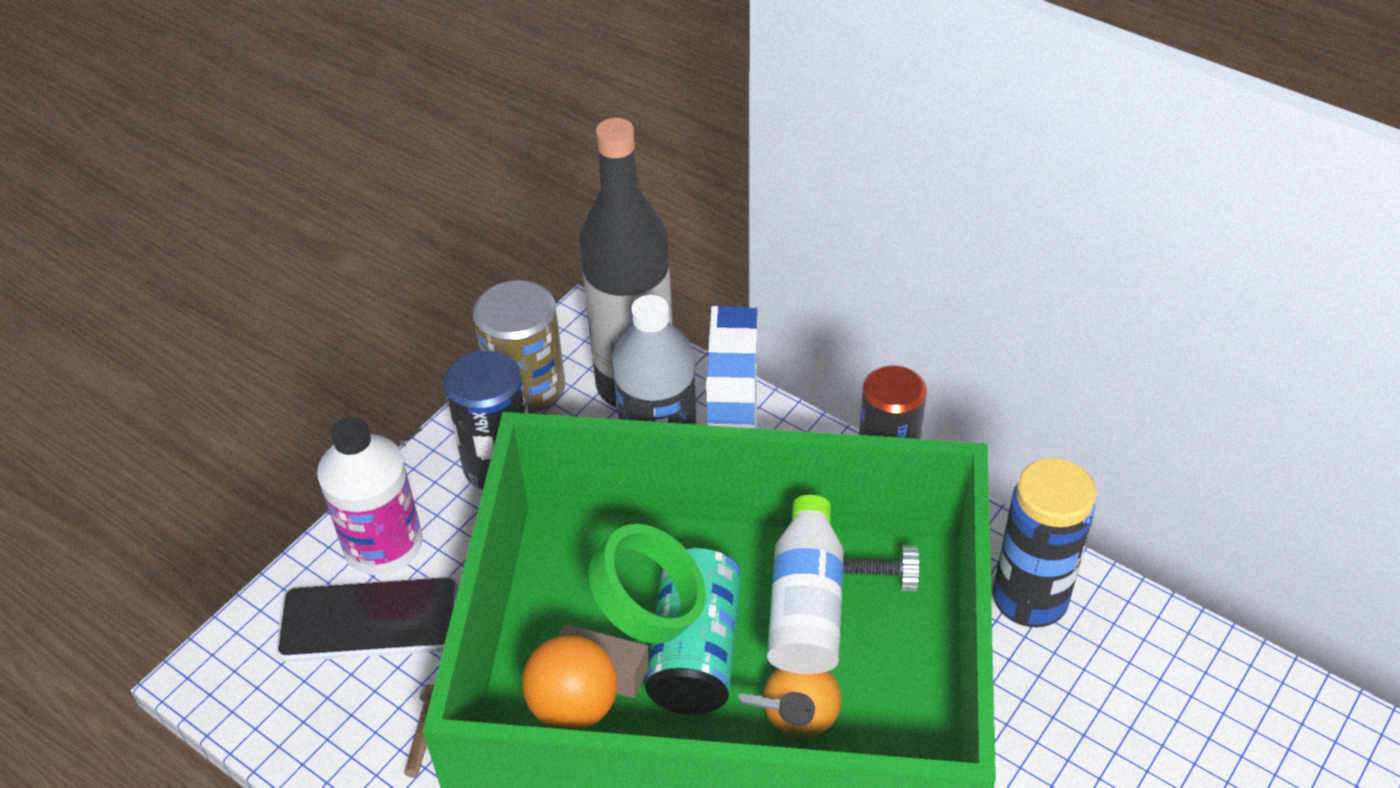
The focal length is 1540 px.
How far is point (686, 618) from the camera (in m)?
1.168
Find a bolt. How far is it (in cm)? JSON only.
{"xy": [889, 567], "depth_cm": 128.4}
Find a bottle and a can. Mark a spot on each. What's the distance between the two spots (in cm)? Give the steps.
Bottle: pixel (806, 591), depth ≈ 115.7 cm
Can: pixel (524, 337), depth ≈ 136.1 cm
Offset across the image ≈ 30.7 cm
Depth offset = 136.1 − 115.7 = 20.4 cm
Distance = √(offset across the image² + depth offset²) = √(30.7² + 20.4²) = 36.9 cm
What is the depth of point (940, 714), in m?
1.218
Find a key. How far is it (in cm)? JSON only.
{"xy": [786, 706], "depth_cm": 115.5}
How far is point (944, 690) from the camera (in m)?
1.233
